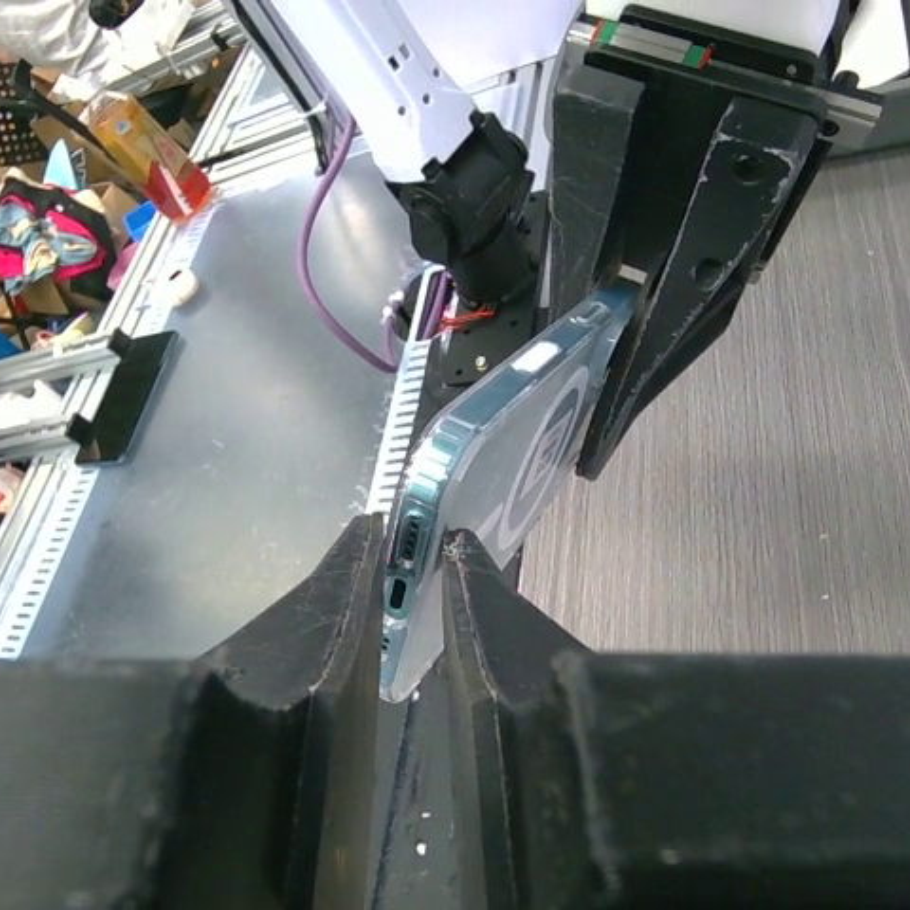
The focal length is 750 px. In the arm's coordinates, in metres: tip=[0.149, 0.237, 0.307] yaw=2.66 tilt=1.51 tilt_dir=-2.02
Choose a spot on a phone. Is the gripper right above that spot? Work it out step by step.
Phone: pixel (493, 455)
Going straight down, the gripper lands at: (413, 543)
Error right in the image ~ 0.016 m
Error up in the image ~ 0.021 m
Image right, in the arm's axes = (cos(yaw), sin(yaw)) = (cos(2.66), sin(2.66)) = (-0.886, 0.463)
Image up, in the arm's axes = (-sin(yaw), cos(yaw)) = (-0.463, -0.886)
Move = error right * image right + error up * image up = 0.016 * (-0.886, 0.463) + 0.021 * (-0.463, -0.886) = (-0.024, -0.011) m
Goal = tip + move = (0.149, 0.237) + (-0.024, -0.011) = (0.125, 0.226) m
Length of the move = sqrt((-0.024)**2 + (-0.011)**2) = 0.026 m
Lined up (within 0.02 m)? 0.026 >= 0.02, so no
